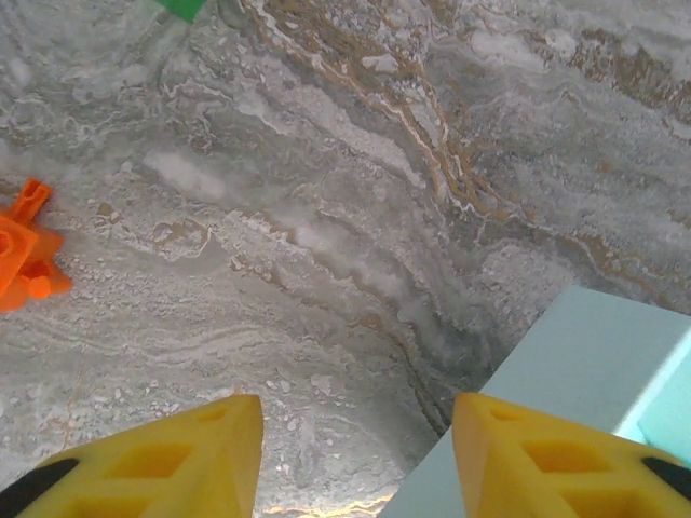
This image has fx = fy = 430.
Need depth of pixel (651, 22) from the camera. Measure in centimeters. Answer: 21.7 centimeters, roughly.
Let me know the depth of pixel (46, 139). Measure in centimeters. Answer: Estimated at 16.1 centimeters.
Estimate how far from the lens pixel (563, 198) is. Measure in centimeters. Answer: It's 20.6 centimeters away.
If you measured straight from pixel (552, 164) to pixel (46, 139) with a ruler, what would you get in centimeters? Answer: Close to 22.0 centimeters.
